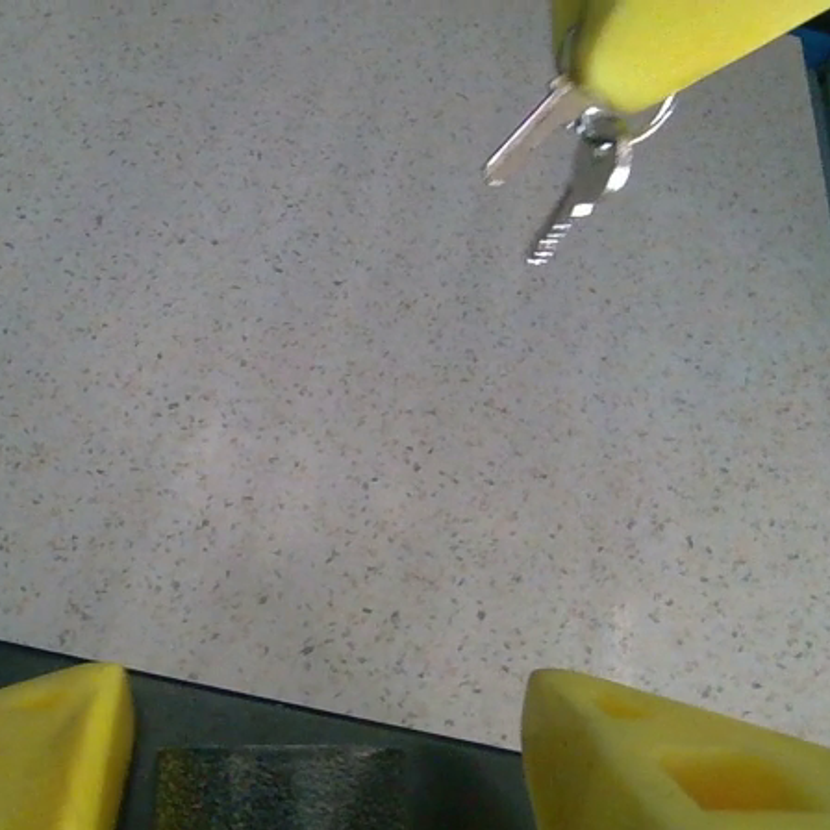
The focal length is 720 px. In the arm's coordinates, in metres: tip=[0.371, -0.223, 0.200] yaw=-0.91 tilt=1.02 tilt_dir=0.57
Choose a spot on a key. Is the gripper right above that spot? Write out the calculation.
Key: at (601, 171)
Going straight down, the gripper lands at: (309, 731)
Gap right in the image ~ 0.054 m
Gap up in the image ~ 0.100 m
Image right, in the arm's axes = (cos(yaw), sin(yaw)) = (cos(-0.91), sin(-0.91)) = (0.614, -0.790)
Image up, in the arm's axes = (-sin(yaw), cos(yaw)) = (0.790, 0.614)
Move = gap right * image right + gap up * image up = 0.054 * (0.614, -0.790) + 0.100 * (0.790, 0.614) = (0.112, 0.019) m
Target = tip + move = (0.371, -0.223) + (0.112, 0.019) = (0.483, -0.204) m
Distance to move = sqrt(0.112**2 + 0.019**2) = 0.114 m
Lined up (within 0.02 m)? 0.114 >= 0.02, so no
